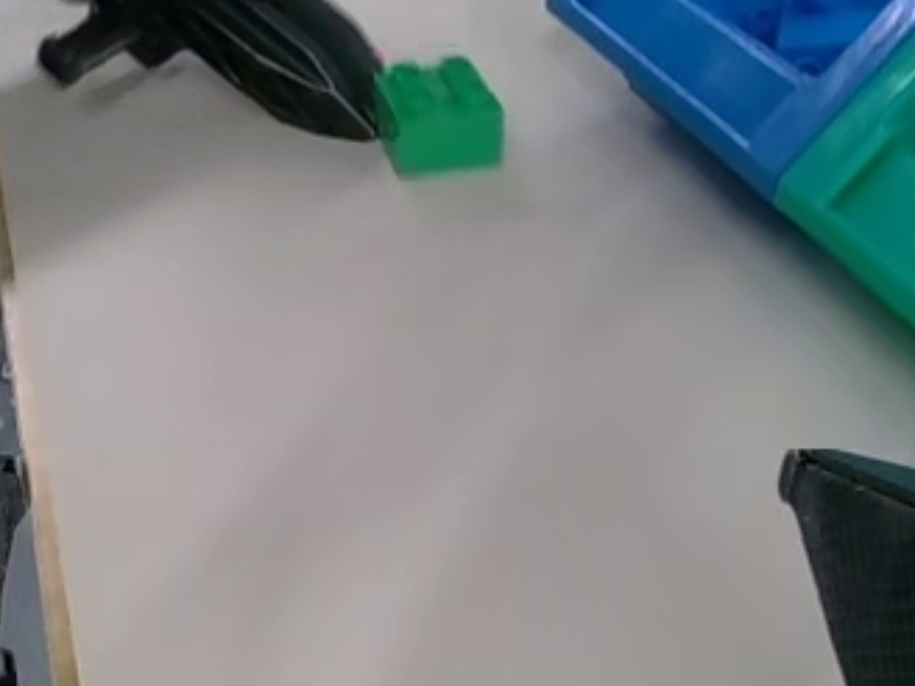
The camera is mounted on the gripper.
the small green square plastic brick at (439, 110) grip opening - 36mm
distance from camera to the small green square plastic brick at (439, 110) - 322mm
